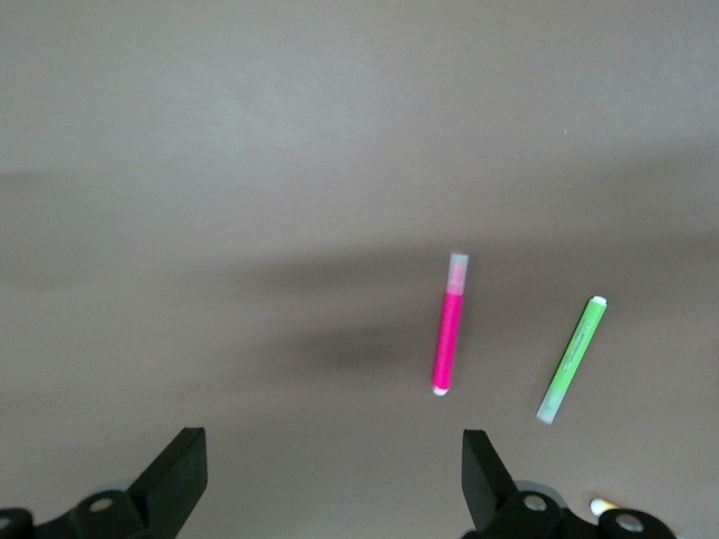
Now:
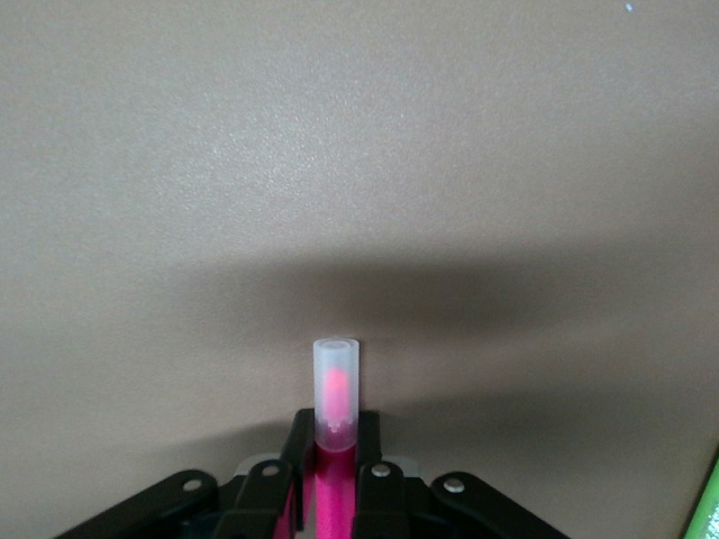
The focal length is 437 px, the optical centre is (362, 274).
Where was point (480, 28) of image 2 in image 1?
[513, 138]
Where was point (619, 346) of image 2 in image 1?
[553, 258]
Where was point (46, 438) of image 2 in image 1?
[332, 289]
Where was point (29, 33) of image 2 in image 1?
[349, 129]
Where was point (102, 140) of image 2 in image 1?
[371, 171]
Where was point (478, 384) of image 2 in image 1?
[501, 271]
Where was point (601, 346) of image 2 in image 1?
[547, 258]
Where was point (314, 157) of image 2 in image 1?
[449, 182]
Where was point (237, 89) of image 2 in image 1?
[424, 154]
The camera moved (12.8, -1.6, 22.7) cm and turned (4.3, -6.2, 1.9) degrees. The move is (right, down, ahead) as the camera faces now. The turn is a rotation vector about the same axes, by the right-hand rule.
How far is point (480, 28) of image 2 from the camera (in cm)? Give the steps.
Same point in image 1: (513, 138)
Lens distortion: small
Without the rotation = (513, 138) rotated by (-4.3, 6.2, -1.9) degrees = (560, 162)
Parallax in y = 162 − 28 = 134 px
Pixels from centre = 162 − 274 = -112 px
Depth = (focal length × move down − pixels from centre × move ahead) ÷ parallax = (437 × (-1.6) − (-112) × 22.7) ÷ 134 = (-699.2 − (-2542.4)) ÷ 134 = 1843.2 ÷ 134 = 13.8 cm
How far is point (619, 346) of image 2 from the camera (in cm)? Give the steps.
Same point in image 1: (553, 258)
Lens distortion: small
Without the rotation = (553, 258) rotated by (-4.3, 6.2, -1.9) degrees = (612, 283)
Parallax in y = 283 − 346 = -63 px
Pixels from centre = 283 − 274 = 9 px
Depth = (focal length × move down − pixels from centre × move ahead) ÷ parallax = (437 × (-1.6) − 9 × 22.7) ÷ (-63) = (-699.2 − 204.3) ÷ (-63) = -903.5 ÷ (-63) = 14.3 cm
